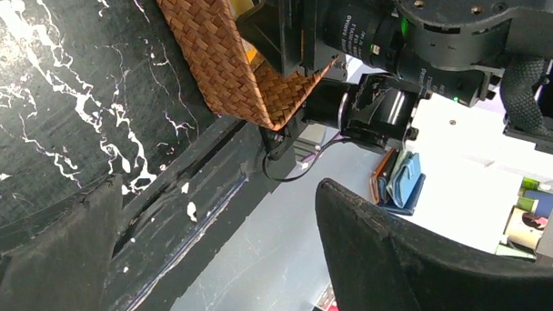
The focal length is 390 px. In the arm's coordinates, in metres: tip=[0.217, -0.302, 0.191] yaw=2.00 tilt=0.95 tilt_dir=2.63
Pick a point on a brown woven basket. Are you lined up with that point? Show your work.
Brown woven basket: at (247, 92)
Going straight down, the gripper lands at: (19, 97)
Gap right in the image ~ 0.157 m
Gap up in the image ~ -0.016 m
Image right, in the arm's axes = (cos(yaw), sin(yaw)) = (cos(2.00), sin(2.00)) = (-0.416, 0.909)
Image up, in the arm's axes = (-sin(yaw), cos(yaw)) = (-0.909, -0.416)
Move = gap right * image right + gap up * image up = 0.157 * (-0.416, 0.909) + (-0.016) * (-0.909, -0.416) = (-0.051, 0.149) m
Target = tip + move = (0.217, -0.302) + (-0.051, 0.149) = (0.166, -0.153) m
Distance to move = sqrt((-0.051)**2 + 0.149**2) = 0.157 m
Lined up (within 0.02 m)? 0.157 >= 0.02, so no
